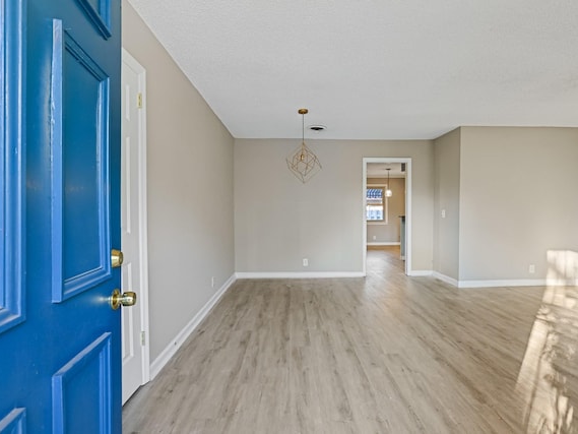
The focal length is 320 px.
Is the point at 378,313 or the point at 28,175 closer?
the point at 28,175

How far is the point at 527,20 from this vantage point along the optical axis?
82.2 inches

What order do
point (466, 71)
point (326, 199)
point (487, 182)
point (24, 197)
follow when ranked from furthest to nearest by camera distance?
point (326, 199) > point (487, 182) > point (466, 71) > point (24, 197)

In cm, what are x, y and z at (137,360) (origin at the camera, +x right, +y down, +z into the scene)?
(-98, 93, 210)

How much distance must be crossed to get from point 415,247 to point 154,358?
463 centimetres

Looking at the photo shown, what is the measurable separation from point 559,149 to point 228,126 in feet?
16.8

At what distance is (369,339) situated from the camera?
114 inches

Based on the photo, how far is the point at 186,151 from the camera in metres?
3.01

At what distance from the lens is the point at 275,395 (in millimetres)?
2031

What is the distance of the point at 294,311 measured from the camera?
375 cm

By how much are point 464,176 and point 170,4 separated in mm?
4367

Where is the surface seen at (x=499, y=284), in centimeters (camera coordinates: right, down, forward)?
(322, 102, 469)

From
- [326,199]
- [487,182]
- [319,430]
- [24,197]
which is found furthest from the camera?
[326,199]

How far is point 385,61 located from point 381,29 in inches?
19.2

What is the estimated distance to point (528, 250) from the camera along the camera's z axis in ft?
15.4

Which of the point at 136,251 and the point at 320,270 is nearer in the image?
the point at 136,251

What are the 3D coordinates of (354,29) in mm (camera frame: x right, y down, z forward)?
(464, -1326, 2226)

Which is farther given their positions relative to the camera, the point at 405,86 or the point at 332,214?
the point at 332,214

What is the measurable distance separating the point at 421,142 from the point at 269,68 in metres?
3.77

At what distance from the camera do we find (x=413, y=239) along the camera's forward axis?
220 inches

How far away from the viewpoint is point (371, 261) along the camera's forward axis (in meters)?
7.37

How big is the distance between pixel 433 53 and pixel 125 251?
2714 millimetres

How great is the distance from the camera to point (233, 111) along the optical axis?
4083 millimetres
